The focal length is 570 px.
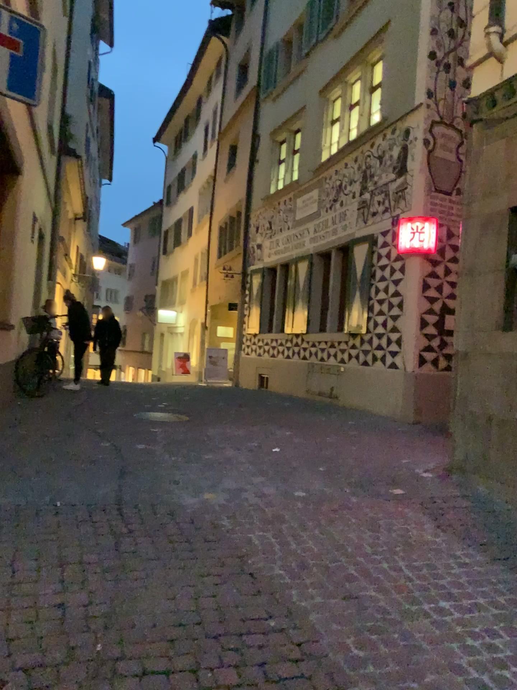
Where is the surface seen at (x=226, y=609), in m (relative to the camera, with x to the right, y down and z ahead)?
(-0.14, 1.24, 2.60)

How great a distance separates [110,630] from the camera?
2305mm

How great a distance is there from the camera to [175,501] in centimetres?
393

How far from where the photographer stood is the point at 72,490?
3871 millimetres

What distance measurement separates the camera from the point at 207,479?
4566 millimetres

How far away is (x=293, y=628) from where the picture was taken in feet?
8.27

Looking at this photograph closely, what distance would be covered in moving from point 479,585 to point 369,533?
0.78m

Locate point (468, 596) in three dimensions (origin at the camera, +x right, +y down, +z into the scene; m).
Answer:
(1.10, 1.34, 2.96)

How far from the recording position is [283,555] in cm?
326

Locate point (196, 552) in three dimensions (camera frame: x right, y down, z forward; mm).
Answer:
(-338, 1192, 3166)

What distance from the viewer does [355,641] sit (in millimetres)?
2477

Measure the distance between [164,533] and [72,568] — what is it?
67 centimetres

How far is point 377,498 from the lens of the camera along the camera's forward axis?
14.8 feet

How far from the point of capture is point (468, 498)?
185 inches
